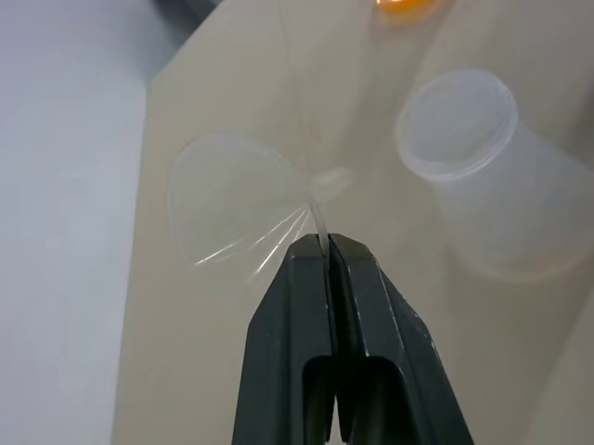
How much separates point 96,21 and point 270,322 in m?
0.986

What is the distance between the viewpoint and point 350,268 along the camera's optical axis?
0.072m

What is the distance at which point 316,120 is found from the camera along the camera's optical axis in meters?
0.353

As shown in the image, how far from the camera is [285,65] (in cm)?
43.4

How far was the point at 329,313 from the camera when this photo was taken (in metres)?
0.064

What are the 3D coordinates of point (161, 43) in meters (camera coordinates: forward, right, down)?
(0.867, -0.323, -0.434)

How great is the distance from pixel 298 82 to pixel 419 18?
13.8cm

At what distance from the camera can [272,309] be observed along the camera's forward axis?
0.065 meters

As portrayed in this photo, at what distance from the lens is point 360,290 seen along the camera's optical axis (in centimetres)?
6.7

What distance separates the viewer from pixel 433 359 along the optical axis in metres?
0.060

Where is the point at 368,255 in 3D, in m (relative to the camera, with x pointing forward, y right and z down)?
(0.077, 0.015, 0.007)

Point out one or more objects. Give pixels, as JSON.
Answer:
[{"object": "see-through funnel", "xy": [233, 198]}]

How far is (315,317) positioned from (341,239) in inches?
1.05

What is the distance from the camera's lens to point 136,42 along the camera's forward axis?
2.760 feet
